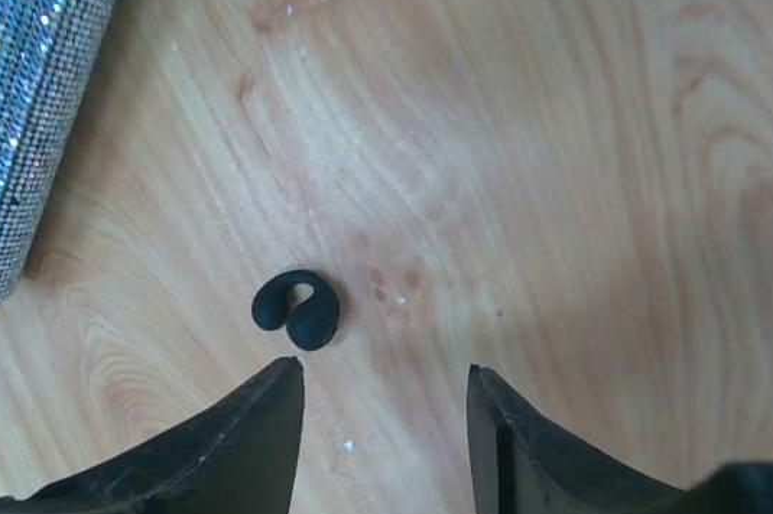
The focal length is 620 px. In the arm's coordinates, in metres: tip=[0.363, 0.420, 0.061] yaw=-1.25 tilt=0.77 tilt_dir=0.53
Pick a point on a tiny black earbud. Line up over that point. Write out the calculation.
Tiny black earbud: at (308, 319)
Spot straight below the gripper: (416, 343)
Error right in the image ≈ -0.032 m
Error up in the image ≈ 0.008 m
Image right, in the arm's axes = (cos(yaw), sin(yaw)) = (cos(-1.25), sin(-1.25)) = (0.315, -0.949)
Image up, in the arm's axes = (-sin(yaw), cos(yaw)) = (0.949, 0.315)
Move = error right · image right + error up · image up = -0.032 · (0.315, -0.949) + 0.008 · (0.949, 0.315) = (-0.002, 0.033) m
Goal = tip + move = (0.363, 0.420) + (-0.002, 0.033) = (0.361, 0.453) m
Distance to move = √((-0.002)² + 0.033²) = 0.033 m
Already lined up (within 0.02 m)? 0.033 ≥ 0.02, so no
